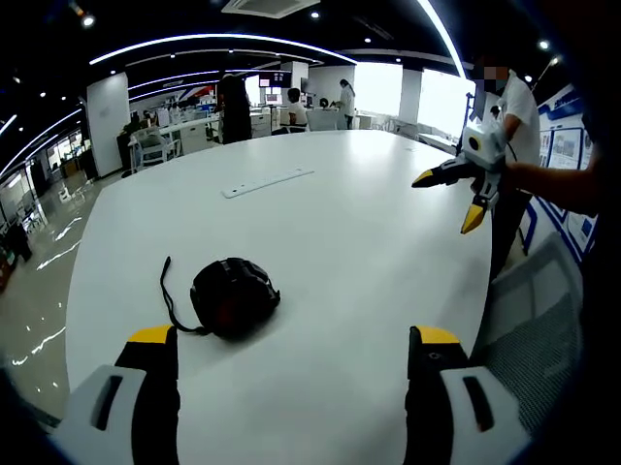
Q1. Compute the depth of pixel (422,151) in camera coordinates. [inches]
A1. 48.0 in

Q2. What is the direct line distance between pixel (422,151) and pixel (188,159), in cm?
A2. 149.2 cm

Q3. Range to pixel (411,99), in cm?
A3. 412.8 cm

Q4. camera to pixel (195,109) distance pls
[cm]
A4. 367.7 cm

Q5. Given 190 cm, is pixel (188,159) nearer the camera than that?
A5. Yes

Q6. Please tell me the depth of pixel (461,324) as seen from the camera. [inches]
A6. 8.4 in

